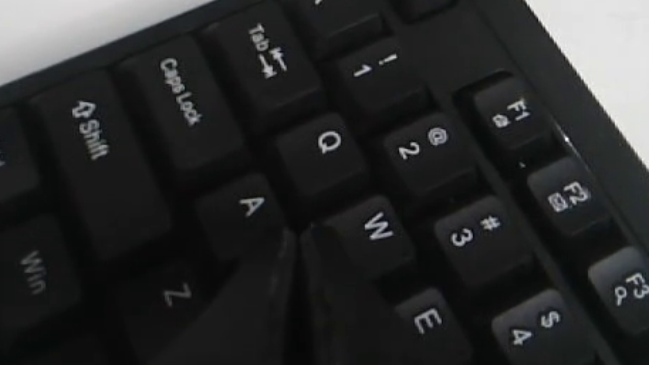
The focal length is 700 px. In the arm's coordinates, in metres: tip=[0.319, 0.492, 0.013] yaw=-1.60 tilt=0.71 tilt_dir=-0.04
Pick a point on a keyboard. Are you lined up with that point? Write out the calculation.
Keyboard: at (378, 94)
Going straight down, the gripper lands at: (295, 317)
Error right in the image ≈ 0.016 m
Error up in the image ≈ 0.043 m
Image right, in the arm's axes = (cos(yaw), sin(yaw)) = (cos(-1.60), sin(-1.60)) = (-0.029, -1.000)
Image up, in the arm's axes = (-sin(yaw), cos(yaw)) = (1.000, -0.029)
Move = error right × image right + error up × image up = 0.016 × (-0.029, -1.000) + 0.043 × (1.000, -0.029) = (0.043, -0.017) m
Goal = tip + move = (0.319, 0.492) + (0.043, -0.017) = (0.362, 0.475) m
Length of the move = √(0.043² + (-0.017)²) = 0.046 m
Lined up (within 0.02 m)? 0.046 ≥ 0.02, so no
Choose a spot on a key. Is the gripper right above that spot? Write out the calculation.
Key: at (107, 176)
Going straight down, the gripper lands at: (295, 317)
Error right in the image ≈ -0.037 m
Error up in the image ≈ 0.026 m
Image right, in the arm's axes = (cos(yaw), sin(yaw)) = (cos(-1.60), sin(-1.60)) = (-0.029, -1.000)
Image up, in the arm's axes = (-sin(yaw), cos(yaw)) = (1.000, -0.029)
Move = error right × image right + error up × image up = -0.037 × (-0.029, -1.000) + 0.026 × (1.000, -0.029) = (0.027, 0.036) m
Goal = tip + move = (0.319, 0.492) + (0.027, 0.036) = (0.346, 0.528) m
Length of the move = √(0.027² + 0.036²) = 0.045 m
Lined up (within 0.02 m)? 0.045 ≥ 0.02, so no
